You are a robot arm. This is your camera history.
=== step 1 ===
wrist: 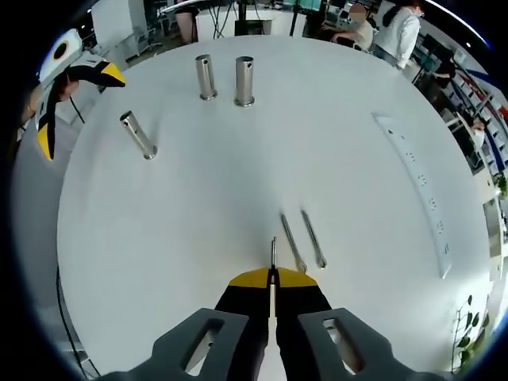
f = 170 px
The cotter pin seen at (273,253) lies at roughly 13.0 centimeters from the camera.
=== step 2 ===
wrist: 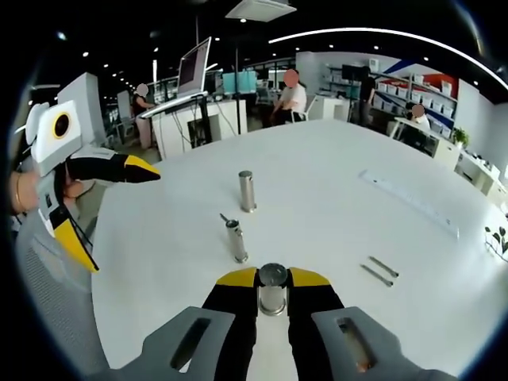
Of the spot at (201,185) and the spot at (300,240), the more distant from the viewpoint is the spot at (201,185).
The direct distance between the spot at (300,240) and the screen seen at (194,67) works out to 75.8 centimeters.
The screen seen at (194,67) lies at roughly 52.0 centimeters from the camera.
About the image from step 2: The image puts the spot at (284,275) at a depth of 10.3 centimeters.
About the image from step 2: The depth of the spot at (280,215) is 25.7 centimeters.
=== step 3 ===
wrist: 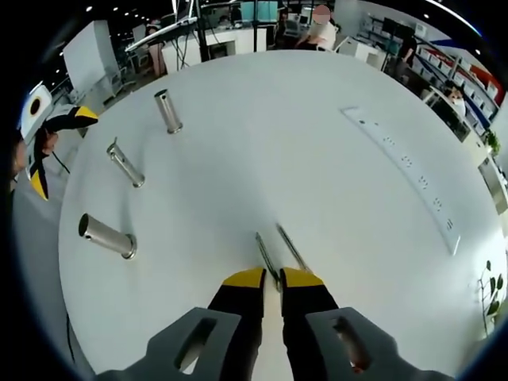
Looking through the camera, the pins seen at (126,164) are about 13.1 centimeters away.
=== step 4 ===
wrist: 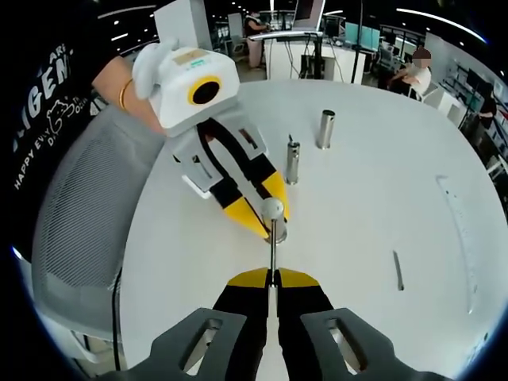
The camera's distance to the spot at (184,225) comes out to 20.1 centimeters.
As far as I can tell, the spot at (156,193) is 23.7 centimeters from the camera.
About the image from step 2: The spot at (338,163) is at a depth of 40.3 centimeters.
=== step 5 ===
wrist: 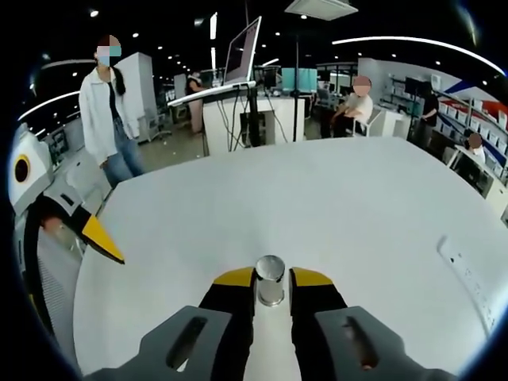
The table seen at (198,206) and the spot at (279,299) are 18.6 centimeters apart.
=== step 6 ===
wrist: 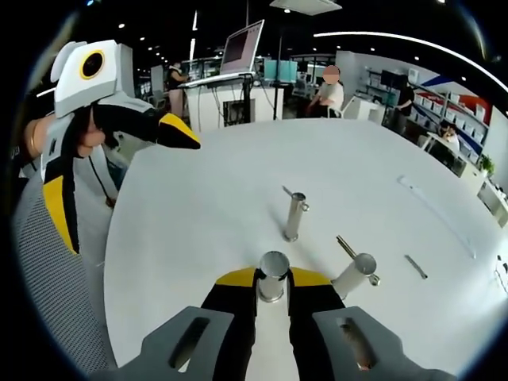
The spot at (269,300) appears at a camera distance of 13.1 centimeters.
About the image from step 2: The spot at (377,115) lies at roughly 361.8 centimeters from the camera.
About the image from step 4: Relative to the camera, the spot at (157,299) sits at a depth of 14.5 centimeters.
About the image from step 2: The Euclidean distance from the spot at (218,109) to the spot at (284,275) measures 208.0 centimeters.
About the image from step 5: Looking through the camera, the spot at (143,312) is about 11.0 centimeters away.
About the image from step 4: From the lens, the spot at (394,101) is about 38.9 centimeters away.
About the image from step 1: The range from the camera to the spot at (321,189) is 15.7 centimeters.
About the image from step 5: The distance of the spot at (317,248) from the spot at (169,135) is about 450.0 centimeters.
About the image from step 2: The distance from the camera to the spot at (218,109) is 179.3 centimeters.
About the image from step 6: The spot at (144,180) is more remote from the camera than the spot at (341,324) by 22.9 centimeters.
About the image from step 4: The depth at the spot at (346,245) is 17.2 centimeters.
